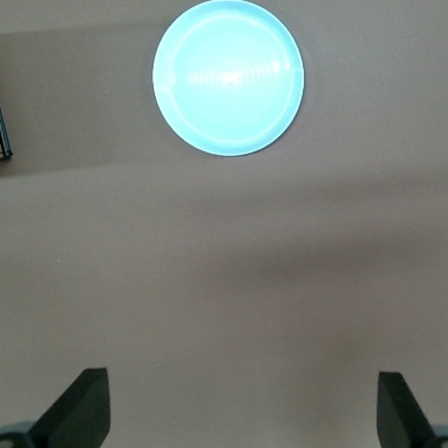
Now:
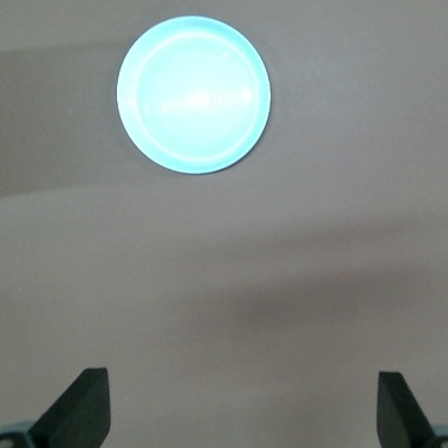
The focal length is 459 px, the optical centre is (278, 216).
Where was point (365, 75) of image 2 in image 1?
[400, 60]
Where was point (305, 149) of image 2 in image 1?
[336, 134]
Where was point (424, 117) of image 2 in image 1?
out of view
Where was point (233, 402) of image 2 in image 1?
[258, 373]
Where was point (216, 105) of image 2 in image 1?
[250, 88]
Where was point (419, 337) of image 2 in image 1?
[439, 319]
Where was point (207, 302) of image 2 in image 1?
[236, 278]
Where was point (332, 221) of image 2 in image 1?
[360, 205]
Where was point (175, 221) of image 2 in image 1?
[207, 201]
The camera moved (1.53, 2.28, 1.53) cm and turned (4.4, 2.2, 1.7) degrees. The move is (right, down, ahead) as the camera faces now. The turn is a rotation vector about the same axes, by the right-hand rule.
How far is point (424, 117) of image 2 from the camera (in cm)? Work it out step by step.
Same point in image 1: out of view, so can't triangulate
Estimated depth ≈ 57.6 cm
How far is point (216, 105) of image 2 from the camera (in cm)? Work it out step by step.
Same point in image 1: (250, 88)
Lens distortion: small
With the camera's turn undone = (250, 88) rotated by (-4.4, -2.2, -1.7) degrees = (230, 126)
Disparity in y = 126 − 105 = 21 px
Pixels from centre = 126 − 216 = -90 px
Depth = (focal length × move down − pixels from centre × move ahead) / disparity = (459 × 2.28 − (-90) × 1.53) / 21 = (1046.52 − (-137.7)) / 21 = 1184.22 / 21 = 56.4 cm
